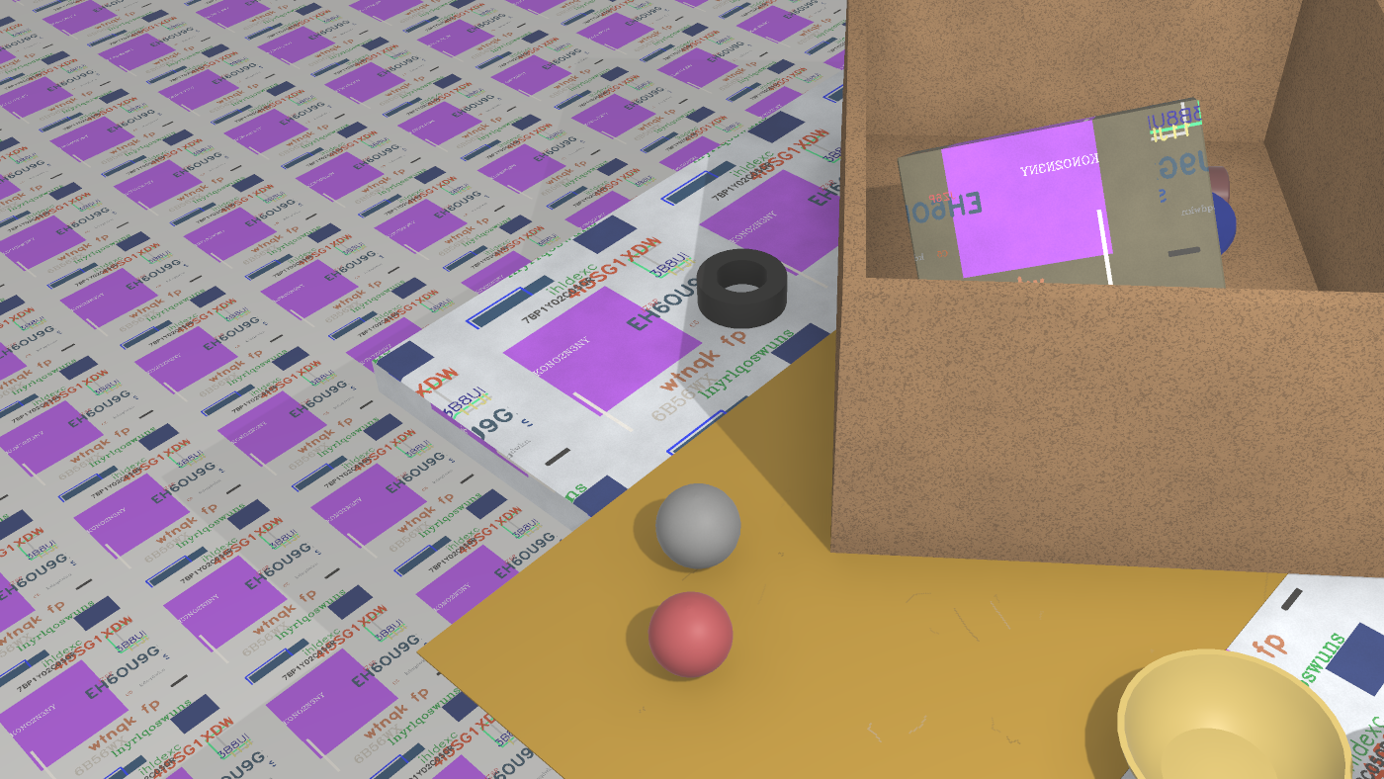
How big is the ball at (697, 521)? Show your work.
Real size ≈ 4.1 cm
Edge pixels: (697, 483), (697, 567)
Size in pixels = 567 - 483 = 84 px
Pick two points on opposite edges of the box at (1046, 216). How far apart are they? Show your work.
Real size ≈ 15.2 cm
Edge pixels: (911, 236), (1211, 192)
Size in pixels = √((1211 - 911)² + (236 - 192)²) = 303 px
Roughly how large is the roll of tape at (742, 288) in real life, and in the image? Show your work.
Real size ≈ 5.4 cm
Edge pixels: (697, 288), (786, 288)
Size in pixels = 786 - 697 = 89 px
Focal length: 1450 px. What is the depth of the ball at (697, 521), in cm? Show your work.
Distance = focal length · real size / size in pixels = 1450 · 4.1 / 84 = 70.8 cm
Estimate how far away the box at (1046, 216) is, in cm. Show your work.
Distance = focal length · real size / size in pixels = 1450 · 15.2 / 303 = 72.7 cm
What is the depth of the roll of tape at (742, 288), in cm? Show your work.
Distance = focal length · real size / size in pixels = 1450 · 5.4 / 89 = 88.0 cm
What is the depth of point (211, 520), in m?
1.59
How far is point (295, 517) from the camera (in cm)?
159.4
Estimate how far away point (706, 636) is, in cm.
66.0
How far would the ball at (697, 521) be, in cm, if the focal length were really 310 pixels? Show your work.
Distance = focal length · real size / size in pixels = 310 · 4.1 / 84 = 15.1 cm
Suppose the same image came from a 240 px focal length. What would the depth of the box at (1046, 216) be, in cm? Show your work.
Distance = focal length · real size / size in pixels = 240 · 15.2 / 303 = 12.0 cm
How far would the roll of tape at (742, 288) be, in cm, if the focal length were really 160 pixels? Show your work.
Distance = focal length · real size / size in pixels = 160 · 5.4 / 89 = 9.7 cm
